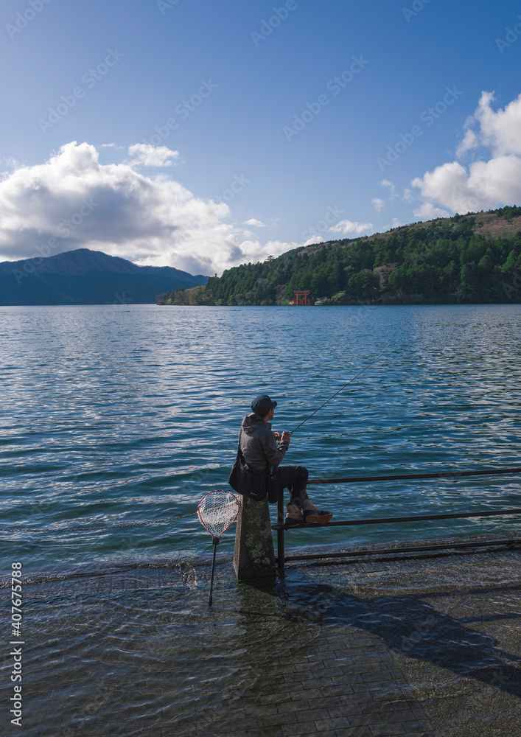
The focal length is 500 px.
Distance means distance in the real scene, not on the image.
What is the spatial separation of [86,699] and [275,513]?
25.2 feet

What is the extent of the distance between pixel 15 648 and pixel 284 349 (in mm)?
43953

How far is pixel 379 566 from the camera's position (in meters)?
7.41

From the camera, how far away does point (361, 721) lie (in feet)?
14.1

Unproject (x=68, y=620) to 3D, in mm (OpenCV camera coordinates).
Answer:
(-2413, 3157, 6230)

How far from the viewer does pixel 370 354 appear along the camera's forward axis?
43.5 meters

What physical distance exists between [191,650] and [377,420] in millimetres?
15197

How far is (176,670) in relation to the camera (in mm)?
5148

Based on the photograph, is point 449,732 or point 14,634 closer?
point 449,732

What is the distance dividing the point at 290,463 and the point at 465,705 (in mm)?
10146

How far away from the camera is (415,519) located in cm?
752

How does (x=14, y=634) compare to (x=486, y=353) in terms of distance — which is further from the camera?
(x=486, y=353)

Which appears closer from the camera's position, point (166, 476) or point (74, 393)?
point (166, 476)

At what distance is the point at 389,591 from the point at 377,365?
1196 inches

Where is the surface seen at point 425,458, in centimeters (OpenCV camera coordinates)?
(488, 264, 1467)

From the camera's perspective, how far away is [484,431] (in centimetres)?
1750

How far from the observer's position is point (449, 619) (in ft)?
19.3

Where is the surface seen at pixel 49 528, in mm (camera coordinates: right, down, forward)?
(-4268, 3220, 10023)

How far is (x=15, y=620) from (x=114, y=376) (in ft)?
84.6

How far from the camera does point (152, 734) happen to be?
431cm

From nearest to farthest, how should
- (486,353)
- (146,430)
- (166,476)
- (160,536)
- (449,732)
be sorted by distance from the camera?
(449,732)
(160,536)
(166,476)
(146,430)
(486,353)

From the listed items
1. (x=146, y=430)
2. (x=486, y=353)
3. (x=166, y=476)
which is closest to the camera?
(x=166, y=476)

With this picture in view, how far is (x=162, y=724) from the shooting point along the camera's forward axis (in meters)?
4.42
